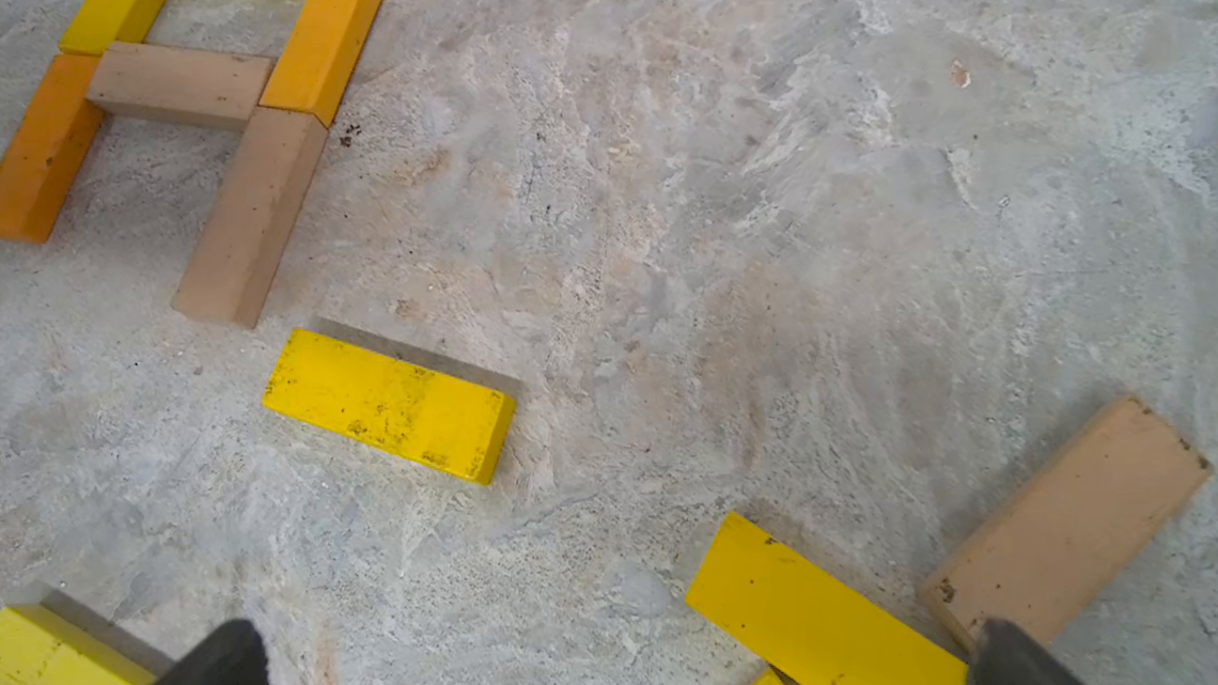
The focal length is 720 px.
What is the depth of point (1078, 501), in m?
0.22
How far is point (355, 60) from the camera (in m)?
0.34
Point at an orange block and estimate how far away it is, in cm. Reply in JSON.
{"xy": [56, 134], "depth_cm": 34.0}
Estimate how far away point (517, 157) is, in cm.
31.4
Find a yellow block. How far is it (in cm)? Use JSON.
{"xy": [846, 650], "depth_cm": 21.4}
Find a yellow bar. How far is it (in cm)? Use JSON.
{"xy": [49, 681], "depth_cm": 24.4}
